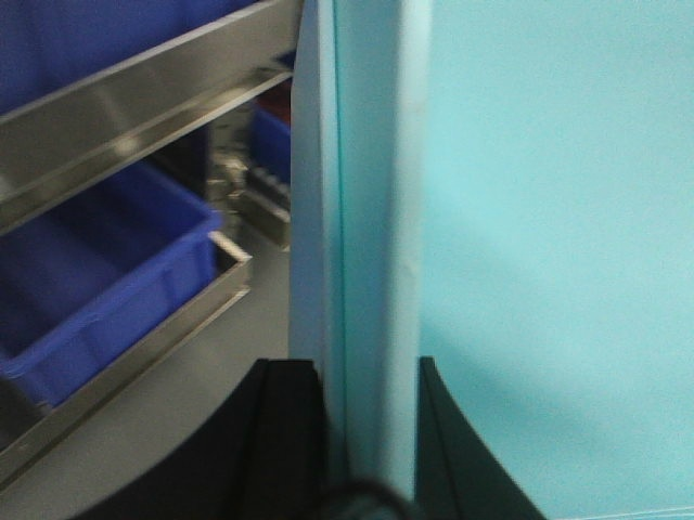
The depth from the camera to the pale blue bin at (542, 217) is 0.183 meters.
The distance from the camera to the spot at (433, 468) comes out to 0.072 meters.
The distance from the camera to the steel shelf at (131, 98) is 0.491 meters.
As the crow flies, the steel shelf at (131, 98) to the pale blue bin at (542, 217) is 0.418 meters.
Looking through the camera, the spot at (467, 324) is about 0.180 meters away.
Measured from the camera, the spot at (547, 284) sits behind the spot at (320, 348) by 0.079 meters.
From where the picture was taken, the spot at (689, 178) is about 0.194 meters away.
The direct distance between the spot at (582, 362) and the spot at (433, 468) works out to 0.141 meters.
